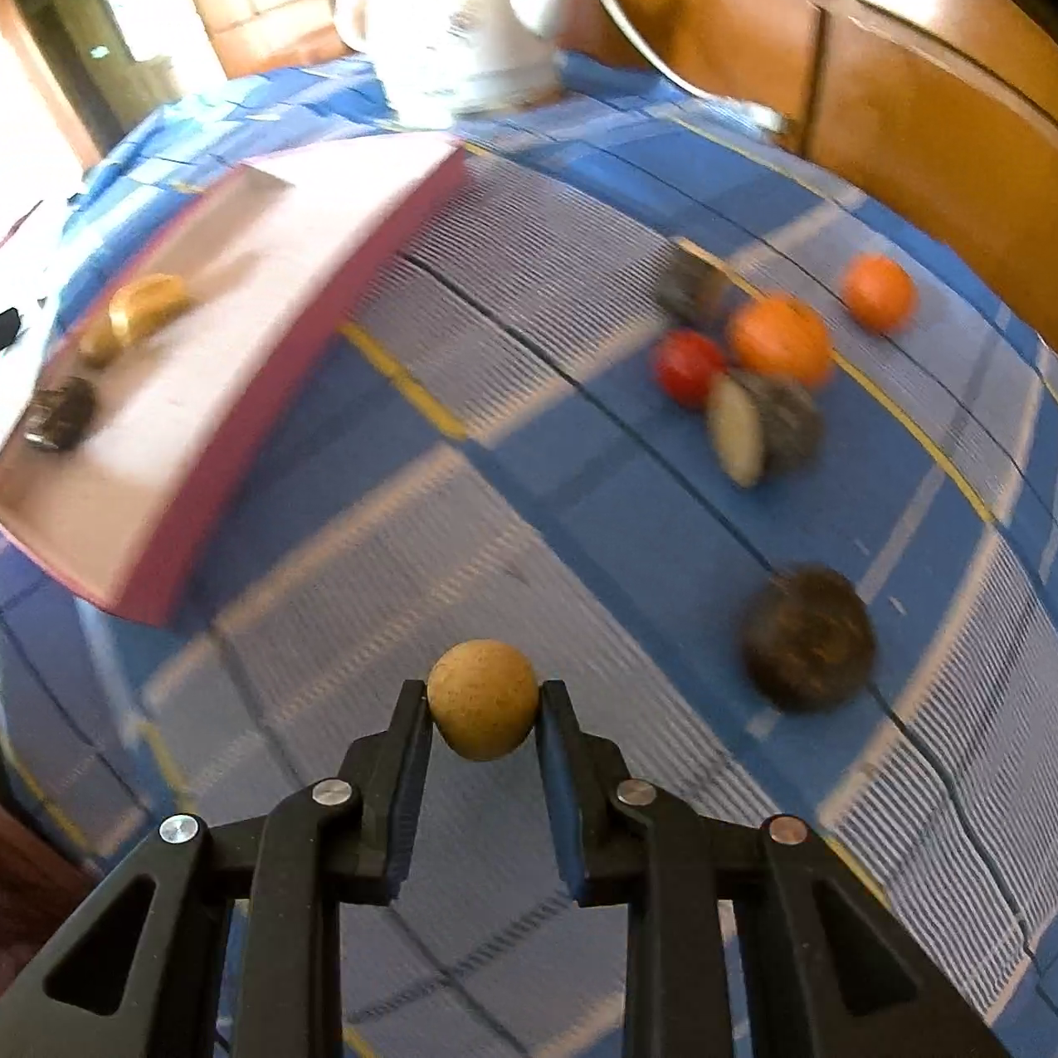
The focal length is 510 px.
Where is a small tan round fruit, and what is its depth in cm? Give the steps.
Pixel: (481, 685)
Endpoints: (482, 640), (482, 760)
Span in the image = 760 − 640 = 120 px
Physical span ≈ 2.7 cm
Depth = focal length × physical span / span in the image = 510 × 2.7 / 120 = 11.5 cm
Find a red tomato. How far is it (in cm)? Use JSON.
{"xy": [689, 359], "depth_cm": 15.4}
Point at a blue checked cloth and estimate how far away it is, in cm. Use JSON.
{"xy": [577, 528], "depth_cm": 15.8}
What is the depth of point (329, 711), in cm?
14.3
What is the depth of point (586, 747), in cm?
8.8
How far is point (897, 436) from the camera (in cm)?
15.4
